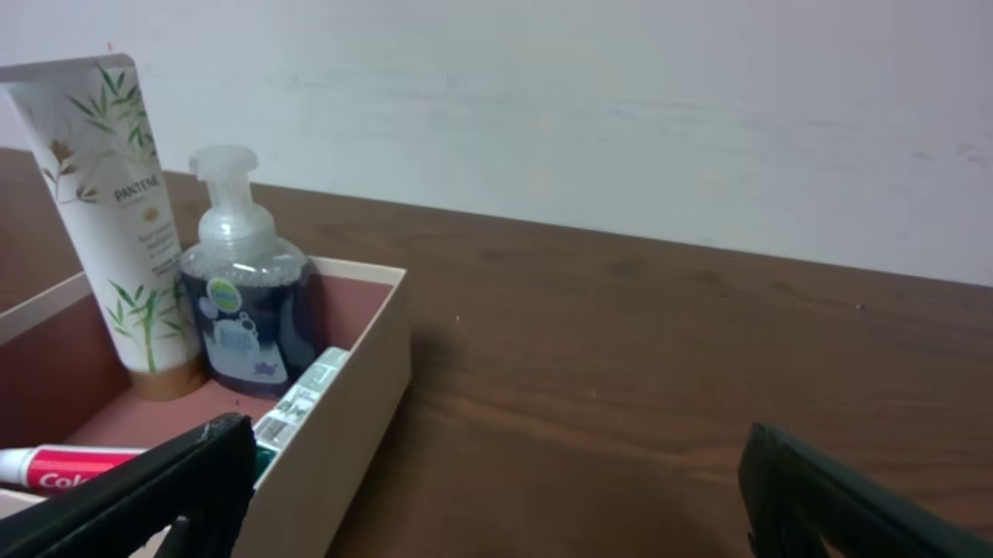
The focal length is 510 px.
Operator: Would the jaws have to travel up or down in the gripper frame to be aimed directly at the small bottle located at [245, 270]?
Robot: It's down.
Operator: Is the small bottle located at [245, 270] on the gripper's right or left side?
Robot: Left, judging by the image.
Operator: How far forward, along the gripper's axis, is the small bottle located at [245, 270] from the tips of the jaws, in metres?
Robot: Roughly 0.193 m ahead of the tips.
